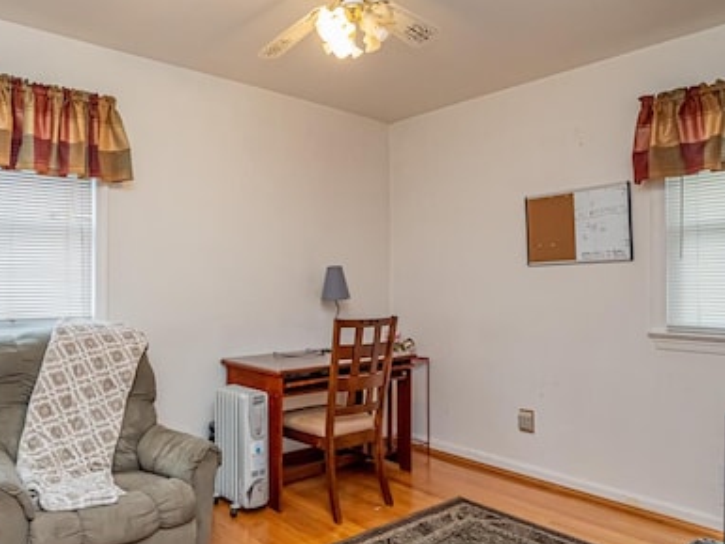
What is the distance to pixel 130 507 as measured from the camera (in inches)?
83.7

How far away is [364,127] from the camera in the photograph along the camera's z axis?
4570 mm

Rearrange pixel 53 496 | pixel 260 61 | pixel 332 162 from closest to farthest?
pixel 53 496 → pixel 260 61 → pixel 332 162

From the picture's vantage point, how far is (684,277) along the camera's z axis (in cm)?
343

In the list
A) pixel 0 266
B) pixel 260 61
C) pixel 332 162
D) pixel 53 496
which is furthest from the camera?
pixel 332 162

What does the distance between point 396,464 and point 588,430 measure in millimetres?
1213

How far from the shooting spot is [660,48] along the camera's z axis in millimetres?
3447

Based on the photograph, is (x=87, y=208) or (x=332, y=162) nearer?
(x=87, y=208)

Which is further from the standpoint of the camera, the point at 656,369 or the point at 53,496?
the point at 656,369

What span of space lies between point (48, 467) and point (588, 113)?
341cm

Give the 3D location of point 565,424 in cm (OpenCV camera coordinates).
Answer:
(117, 90, 381)

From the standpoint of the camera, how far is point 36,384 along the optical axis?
2.49 metres

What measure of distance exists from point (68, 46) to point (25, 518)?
2.29 metres

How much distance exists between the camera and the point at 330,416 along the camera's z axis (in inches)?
125

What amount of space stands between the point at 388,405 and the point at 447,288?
93 cm

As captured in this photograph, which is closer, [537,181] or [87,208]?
[87,208]

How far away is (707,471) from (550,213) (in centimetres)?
157

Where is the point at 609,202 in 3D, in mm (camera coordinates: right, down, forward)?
(1360, -396, 3647)

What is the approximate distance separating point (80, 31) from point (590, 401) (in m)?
3.45

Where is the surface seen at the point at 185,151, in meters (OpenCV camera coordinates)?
(-1.05, -0.71, 3.44)

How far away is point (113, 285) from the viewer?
122 inches

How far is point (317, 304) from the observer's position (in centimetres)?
421

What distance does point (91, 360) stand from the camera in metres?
2.64
